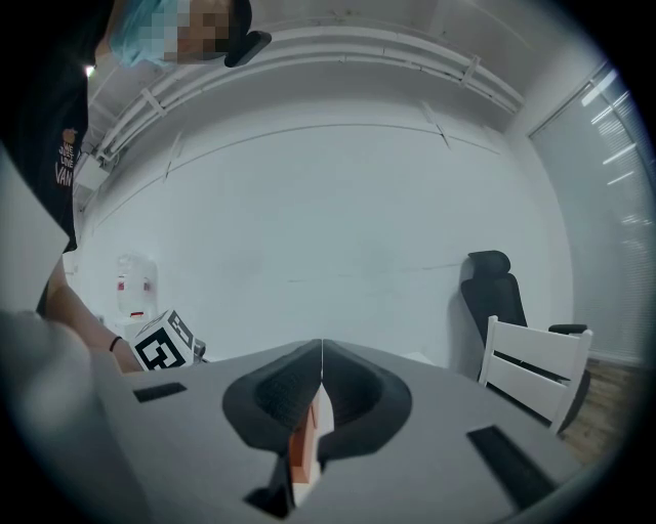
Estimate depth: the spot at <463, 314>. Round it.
Roughly 70 centimeters
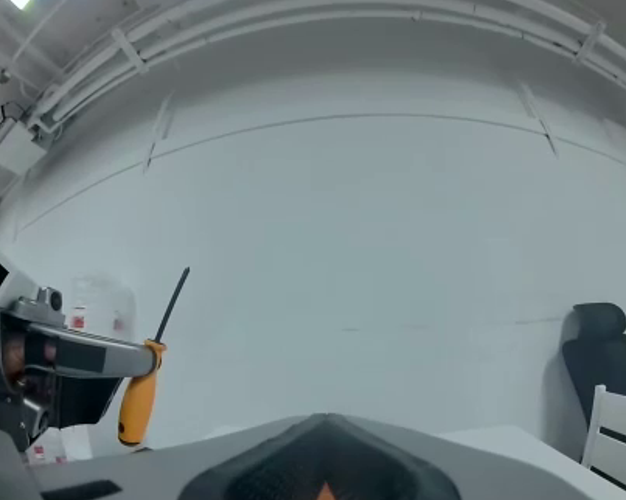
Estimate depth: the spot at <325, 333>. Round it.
Roughly 86 centimeters
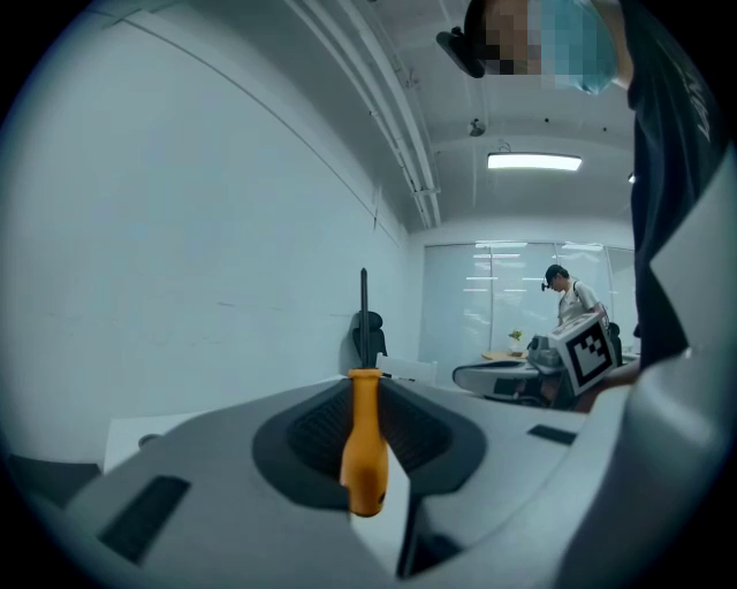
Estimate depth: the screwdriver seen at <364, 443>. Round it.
Roughly 9 centimeters
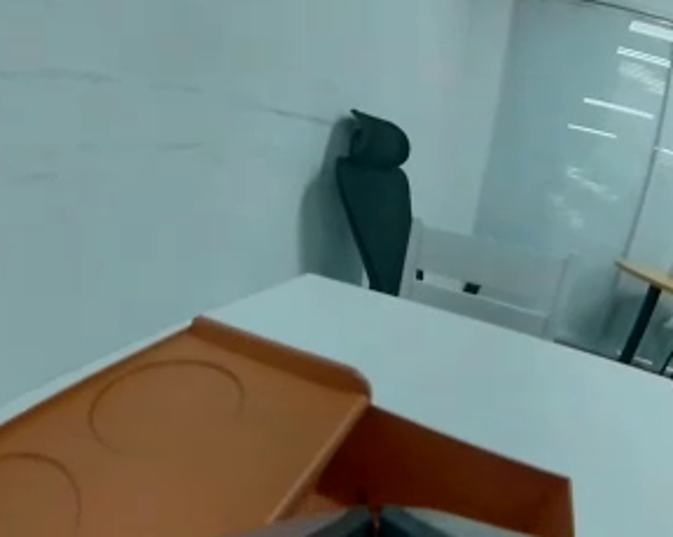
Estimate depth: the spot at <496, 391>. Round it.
Roughly 33 centimeters
